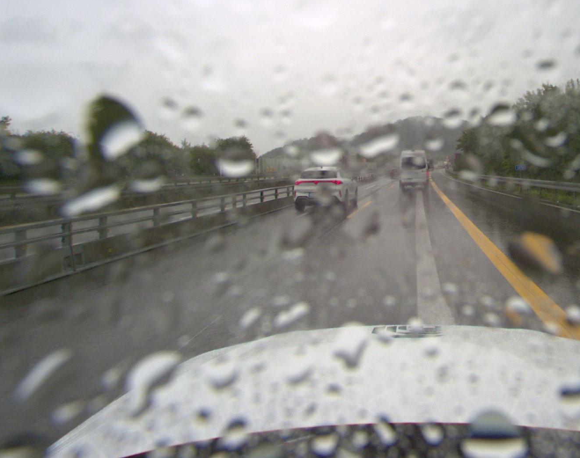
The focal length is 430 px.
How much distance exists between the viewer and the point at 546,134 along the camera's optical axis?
25005 millimetres

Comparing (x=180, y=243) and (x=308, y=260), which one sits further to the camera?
(x=308, y=260)

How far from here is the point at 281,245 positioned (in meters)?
14.6

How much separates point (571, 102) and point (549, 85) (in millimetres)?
4927

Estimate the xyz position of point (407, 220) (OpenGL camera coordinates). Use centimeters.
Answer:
(751, 43, -2659)

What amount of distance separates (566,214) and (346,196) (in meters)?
8.72

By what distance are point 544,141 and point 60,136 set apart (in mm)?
51733

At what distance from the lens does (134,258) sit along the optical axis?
28.8ft

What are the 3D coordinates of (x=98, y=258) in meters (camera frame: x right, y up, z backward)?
(-2.99, -0.40, -8.31)

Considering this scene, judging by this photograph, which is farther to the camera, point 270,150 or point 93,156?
point 93,156

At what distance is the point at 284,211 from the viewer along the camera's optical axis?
14.6 metres

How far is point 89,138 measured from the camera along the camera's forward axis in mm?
59718

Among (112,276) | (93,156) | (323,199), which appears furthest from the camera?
(93,156)

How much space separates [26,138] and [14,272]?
48.5 m

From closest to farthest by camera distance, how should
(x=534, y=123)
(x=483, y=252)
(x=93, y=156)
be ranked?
(x=483, y=252) < (x=534, y=123) < (x=93, y=156)

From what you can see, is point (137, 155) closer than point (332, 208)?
No

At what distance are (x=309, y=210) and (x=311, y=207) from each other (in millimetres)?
134

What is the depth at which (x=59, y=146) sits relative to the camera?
53.6 meters

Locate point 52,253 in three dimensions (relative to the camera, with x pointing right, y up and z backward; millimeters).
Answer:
(-3197, -256, -7268)

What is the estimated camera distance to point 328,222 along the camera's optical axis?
14.4m

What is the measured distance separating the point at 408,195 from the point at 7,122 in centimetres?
4021

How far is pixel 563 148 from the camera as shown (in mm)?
22326

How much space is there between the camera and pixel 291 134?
14.3 metres
